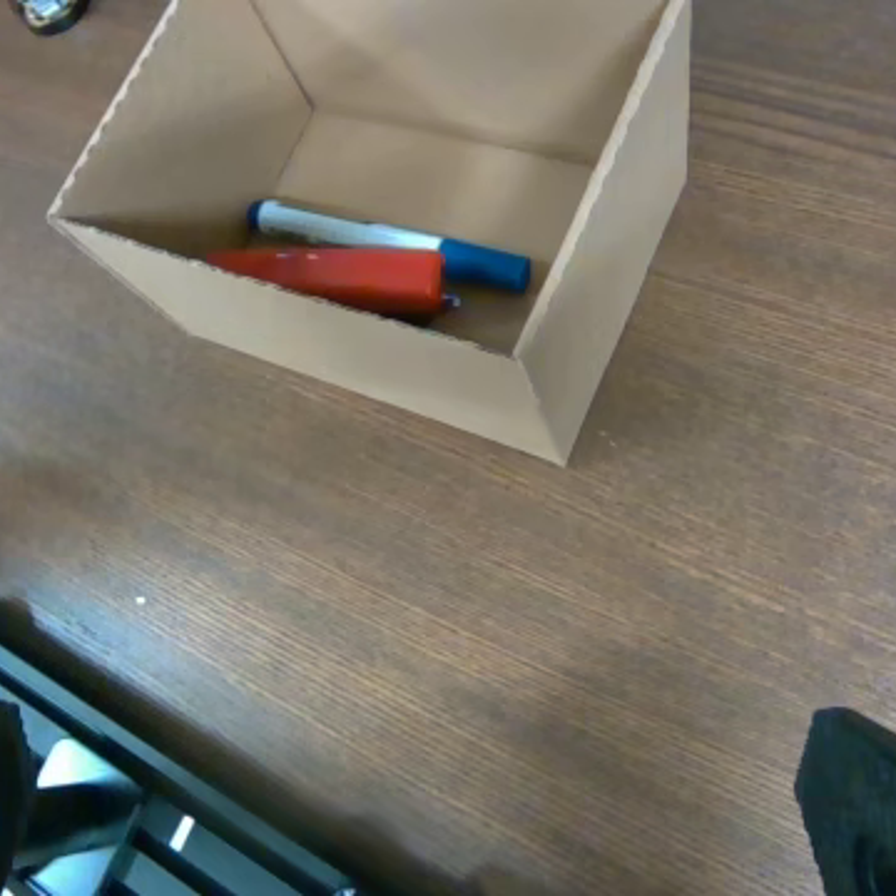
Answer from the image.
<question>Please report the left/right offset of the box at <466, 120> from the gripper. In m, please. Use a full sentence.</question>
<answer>Centering the tool tip on the box at <466, 120> calls for a sideways translation of 0.020 meters right.</answer>
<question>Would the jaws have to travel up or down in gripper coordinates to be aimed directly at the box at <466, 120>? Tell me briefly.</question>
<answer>Shift up.</answer>
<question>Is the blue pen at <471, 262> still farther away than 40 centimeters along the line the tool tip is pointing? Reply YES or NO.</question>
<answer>NO</answer>
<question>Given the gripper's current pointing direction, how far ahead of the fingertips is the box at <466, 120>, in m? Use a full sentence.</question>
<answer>Only counting the approach direction, the box at <466, 120> is forward of the fingertip plane by 0.319 meters.</answer>
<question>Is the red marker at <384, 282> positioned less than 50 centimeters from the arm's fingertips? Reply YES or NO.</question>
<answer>YES</answer>
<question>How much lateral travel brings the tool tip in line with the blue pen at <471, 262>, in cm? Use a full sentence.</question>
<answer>The lateral move that lines the hand up with the blue pen at <471, 262> is 2.0 centimeters right.</answer>
